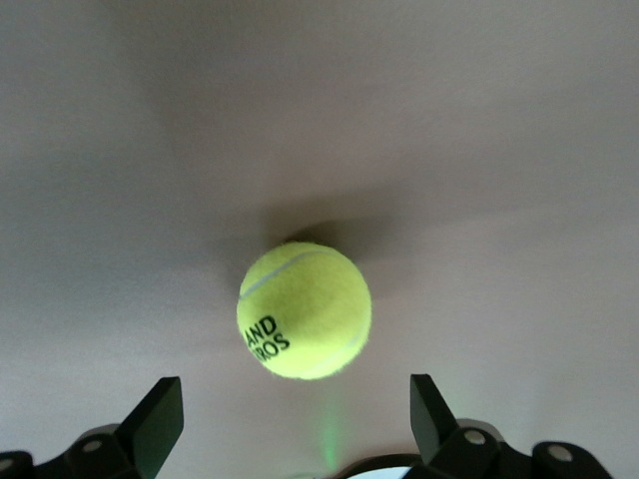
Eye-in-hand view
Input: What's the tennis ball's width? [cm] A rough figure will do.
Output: 6 centimetres
